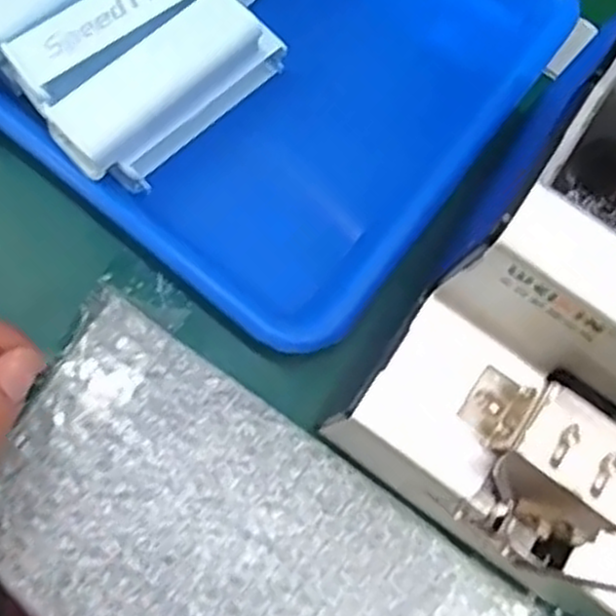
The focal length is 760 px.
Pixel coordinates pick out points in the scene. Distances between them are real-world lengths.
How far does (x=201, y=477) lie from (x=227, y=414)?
0.092ft

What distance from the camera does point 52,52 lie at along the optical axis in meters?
0.31

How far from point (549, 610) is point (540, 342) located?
0.13 meters

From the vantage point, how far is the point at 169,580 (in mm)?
323

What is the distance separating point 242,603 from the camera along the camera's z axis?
327 mm

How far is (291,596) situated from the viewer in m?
0.33

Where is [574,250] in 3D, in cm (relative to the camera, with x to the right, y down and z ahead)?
(7.5, -1.8, 22.6)

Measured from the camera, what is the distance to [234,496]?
13.21 inches

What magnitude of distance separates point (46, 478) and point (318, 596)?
4.83 inches

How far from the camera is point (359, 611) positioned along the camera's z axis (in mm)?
334

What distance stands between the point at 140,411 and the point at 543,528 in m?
0.17

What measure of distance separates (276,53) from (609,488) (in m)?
0.23

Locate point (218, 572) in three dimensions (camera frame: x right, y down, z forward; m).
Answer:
(-0.038, 0.106, 0.328)

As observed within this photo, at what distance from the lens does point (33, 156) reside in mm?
342

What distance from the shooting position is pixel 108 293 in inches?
13.64

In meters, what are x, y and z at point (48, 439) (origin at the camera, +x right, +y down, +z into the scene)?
(-0.112, 0.055, 0.326)

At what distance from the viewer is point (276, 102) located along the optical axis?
15.13 inches

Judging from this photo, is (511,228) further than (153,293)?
No

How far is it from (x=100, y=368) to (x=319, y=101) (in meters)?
0.17
